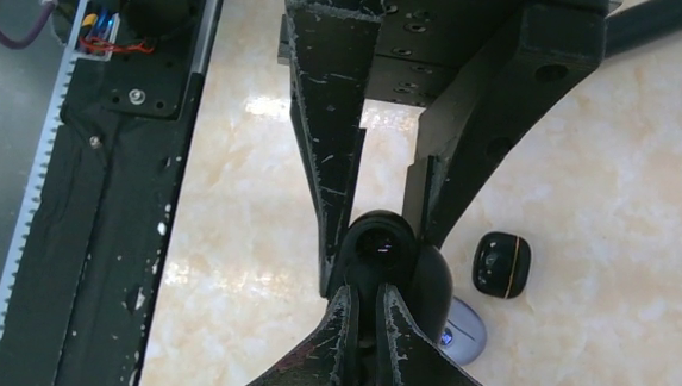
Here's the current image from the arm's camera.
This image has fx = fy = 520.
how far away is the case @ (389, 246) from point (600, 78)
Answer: about 15.5 inches
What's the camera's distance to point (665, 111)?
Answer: about 17.5 inches
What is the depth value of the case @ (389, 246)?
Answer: about 6.2 inches
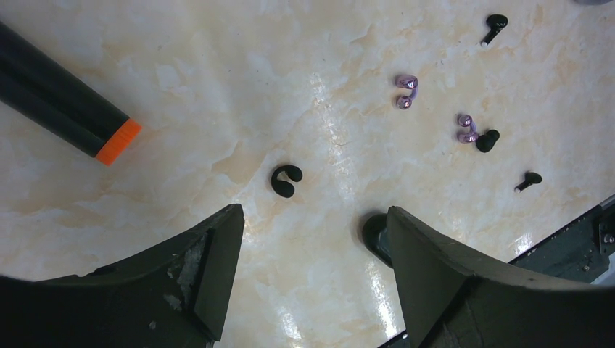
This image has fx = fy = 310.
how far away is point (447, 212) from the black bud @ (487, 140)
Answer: about 3.4 inches
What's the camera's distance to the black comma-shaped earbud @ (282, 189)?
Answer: about 9.9 inches
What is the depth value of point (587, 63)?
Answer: about 14.8 inches
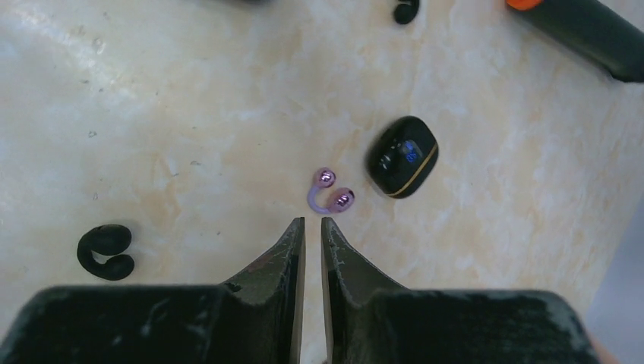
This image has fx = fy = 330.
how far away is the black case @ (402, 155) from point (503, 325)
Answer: about 7.2 inches
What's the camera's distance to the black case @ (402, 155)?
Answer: about 8.3 inches
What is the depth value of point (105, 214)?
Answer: about 6.1 inches
